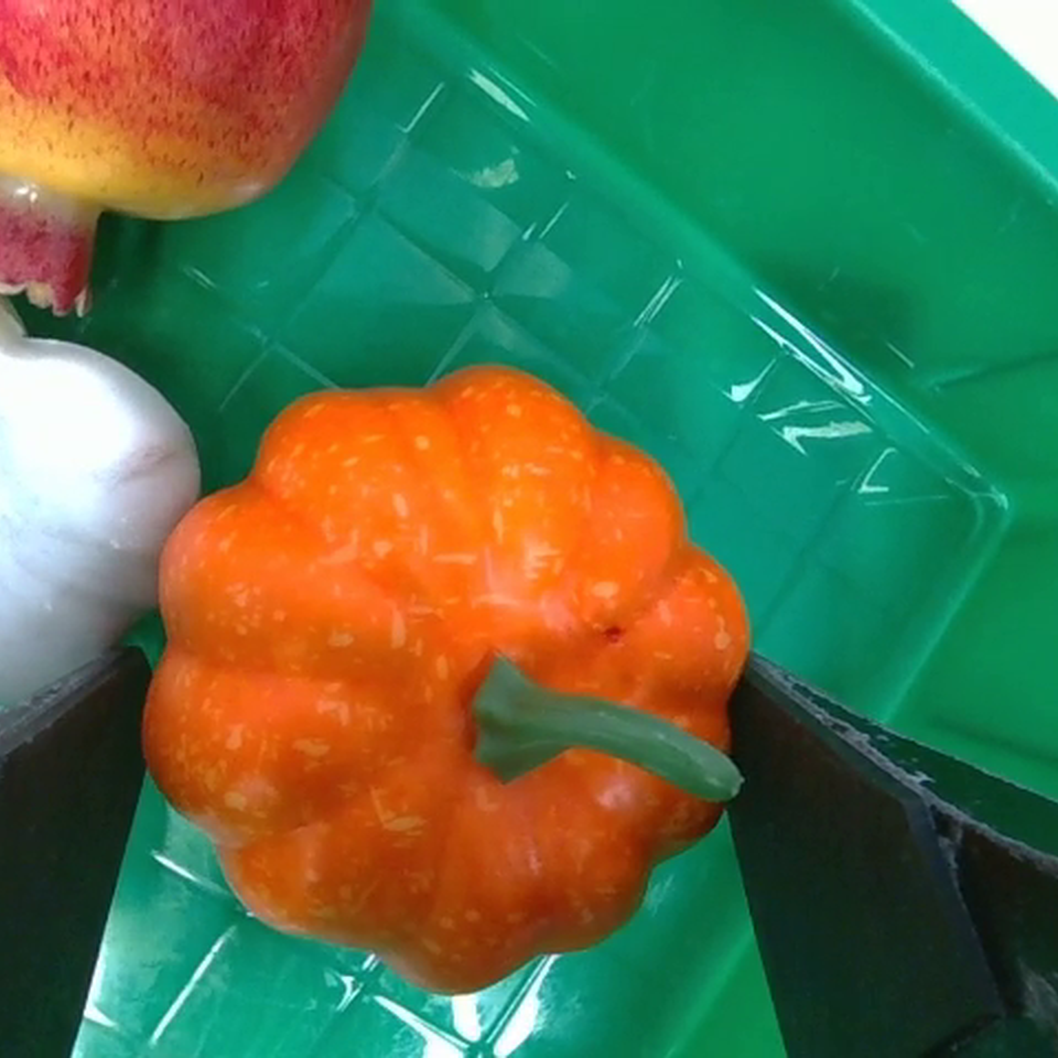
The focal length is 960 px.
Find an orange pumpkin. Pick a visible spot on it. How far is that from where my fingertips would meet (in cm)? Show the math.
Where the fingertips would meet: at (429, 667), depth ≈ 14.9 cm
Orange pumpkin: at (457, 618), depth ≈ 10.9 cm
Ahead = object depth - fingertip depth = 10.9 - 14.9 = -4.0 cm
Right of the fingertips ≈ 0.4 cm
Down from the fingertips ≈ -1.1 cm
Distance = √(ahead² + right² + down²) = √((-4.0)² + 0.4² + (-1.1)²) = 4.2 cm
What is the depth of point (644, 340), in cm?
17.3
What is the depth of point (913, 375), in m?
0.172
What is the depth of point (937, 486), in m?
0.184
